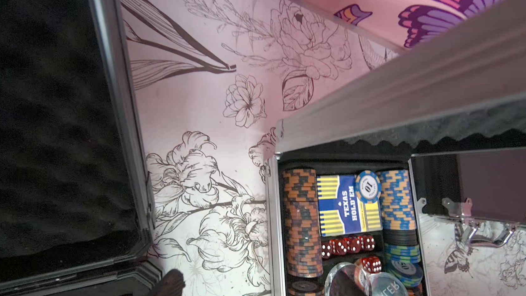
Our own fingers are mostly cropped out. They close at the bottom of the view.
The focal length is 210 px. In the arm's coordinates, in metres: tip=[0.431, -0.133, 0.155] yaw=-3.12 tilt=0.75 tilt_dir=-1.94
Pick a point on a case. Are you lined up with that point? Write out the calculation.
Case: at (66, 43)
Spot straight below the gripper: (214, 241)
Error right in the image ≈ -0.094 m
Error up in the image ≈ 0.105 m
Image right, in the arm's axes = (cos(yaw), sin(yaw)) = (cos(-3.12), sin(-3.12)) = (-1.000, -0.022)
Image up, in the arm's axes = (-sin(yaw), cos(yaw)) = (0.022, -1.000)
Move = error right × image right + error up × image up = -0.094 × (-1.000, -0.022) + 0.105 × (0.022, -1.000) = (0.096, -0.103) m
Goal = tip + move = (0.431, -0.133) + (0.096, -0.103) = (0.527, -0.236) m
Length of the move = √(0.096² + (-0.103)²) = 0.141 m
Lined up (within 0.02 m)? 0.141 ≥ 0.02, so no
